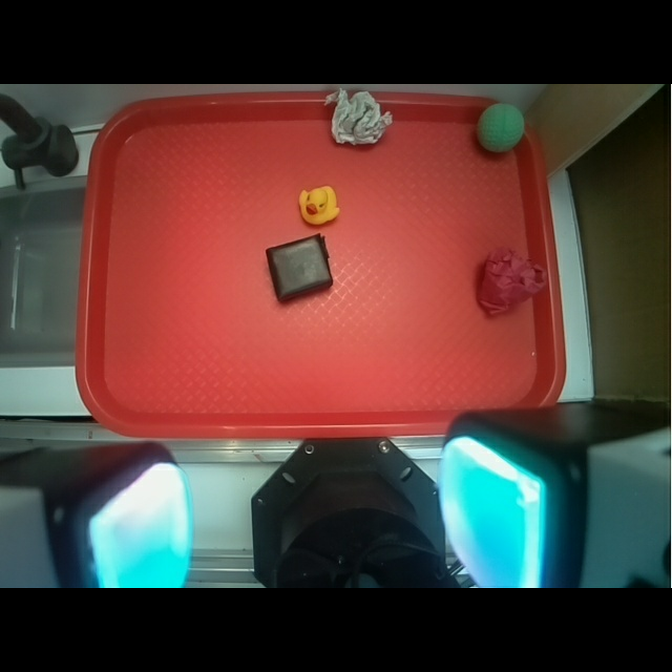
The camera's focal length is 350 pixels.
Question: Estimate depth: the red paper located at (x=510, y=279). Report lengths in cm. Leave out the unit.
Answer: 26.5

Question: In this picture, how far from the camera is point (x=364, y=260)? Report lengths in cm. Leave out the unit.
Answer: 30.1

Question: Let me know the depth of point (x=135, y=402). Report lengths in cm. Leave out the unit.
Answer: 28.7

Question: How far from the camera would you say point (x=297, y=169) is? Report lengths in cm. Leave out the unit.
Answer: 30.7

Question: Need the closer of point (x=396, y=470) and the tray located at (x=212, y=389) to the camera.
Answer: point (x=396, y=470)

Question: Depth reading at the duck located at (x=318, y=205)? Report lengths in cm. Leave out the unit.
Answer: 28.0

